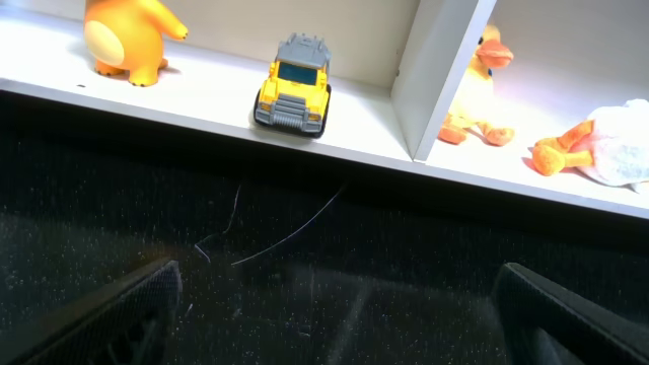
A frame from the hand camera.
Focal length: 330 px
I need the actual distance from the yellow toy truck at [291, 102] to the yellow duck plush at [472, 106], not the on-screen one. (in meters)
Roughly 0.21 m.
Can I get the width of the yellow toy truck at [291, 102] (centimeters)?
Roughly 5 cm.
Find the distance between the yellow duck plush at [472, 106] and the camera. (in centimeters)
Roughly 35 cm.
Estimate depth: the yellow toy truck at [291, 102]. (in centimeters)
Roughly 26 cm.
